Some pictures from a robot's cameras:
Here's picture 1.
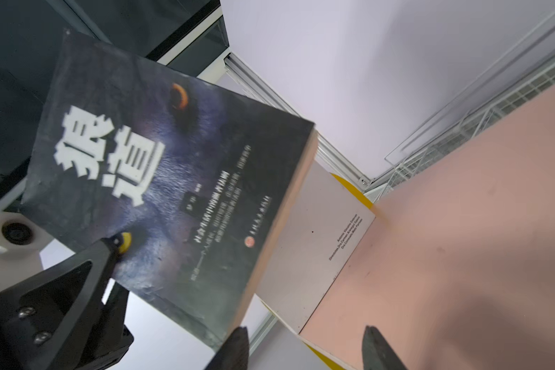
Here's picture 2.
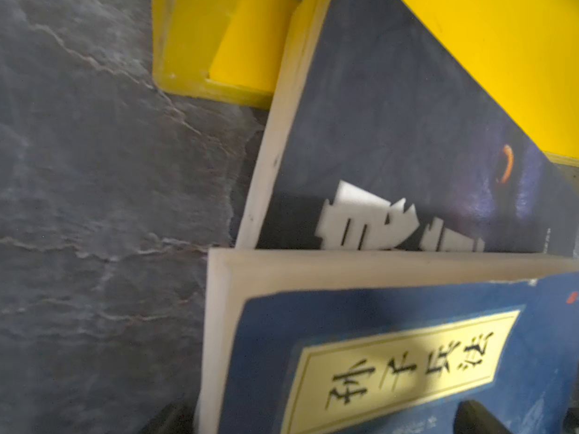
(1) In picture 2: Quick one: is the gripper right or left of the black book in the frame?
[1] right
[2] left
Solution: 2
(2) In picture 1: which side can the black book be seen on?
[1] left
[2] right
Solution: 1
